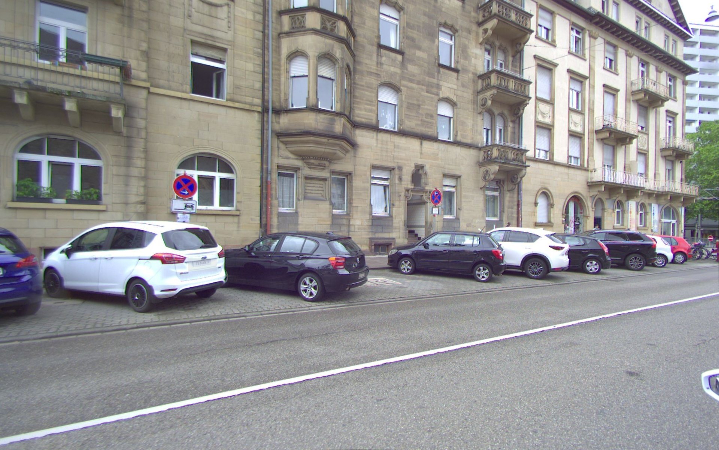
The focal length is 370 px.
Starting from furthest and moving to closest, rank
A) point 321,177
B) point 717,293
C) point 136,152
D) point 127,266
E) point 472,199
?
point 472,199
point 321,177
point 136,152
point 717,293
point 127,266

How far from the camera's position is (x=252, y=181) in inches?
533

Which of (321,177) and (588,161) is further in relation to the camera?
(588,161)

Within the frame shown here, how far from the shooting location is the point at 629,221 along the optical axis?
93.5 feet

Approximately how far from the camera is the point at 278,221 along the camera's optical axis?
1408 centimetres

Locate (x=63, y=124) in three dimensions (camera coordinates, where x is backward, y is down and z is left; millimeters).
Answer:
(-10400, -2788, 8425)

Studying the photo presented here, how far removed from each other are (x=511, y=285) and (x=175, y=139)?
11584 mm

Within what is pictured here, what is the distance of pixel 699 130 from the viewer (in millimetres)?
69282

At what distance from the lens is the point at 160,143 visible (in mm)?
12004

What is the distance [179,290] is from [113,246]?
147cm

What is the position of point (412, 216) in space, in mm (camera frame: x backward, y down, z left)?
(-19048, -542, -2607)

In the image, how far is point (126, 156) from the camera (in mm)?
11179

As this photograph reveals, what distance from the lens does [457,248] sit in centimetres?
1175

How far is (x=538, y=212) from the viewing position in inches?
902

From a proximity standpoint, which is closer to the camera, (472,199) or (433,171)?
(433,171)

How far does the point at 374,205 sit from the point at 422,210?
2.86 meters

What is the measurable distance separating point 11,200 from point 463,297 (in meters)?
12.0

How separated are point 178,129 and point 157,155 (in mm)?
1072

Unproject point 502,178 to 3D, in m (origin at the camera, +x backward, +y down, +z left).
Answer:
(-20.79, -2.65, -7.91)

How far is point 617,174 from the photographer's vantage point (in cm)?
2766

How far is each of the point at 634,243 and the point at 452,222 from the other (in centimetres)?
786

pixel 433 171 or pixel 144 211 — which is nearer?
pixel 144 211

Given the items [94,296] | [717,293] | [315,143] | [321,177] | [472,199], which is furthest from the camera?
[472,199]
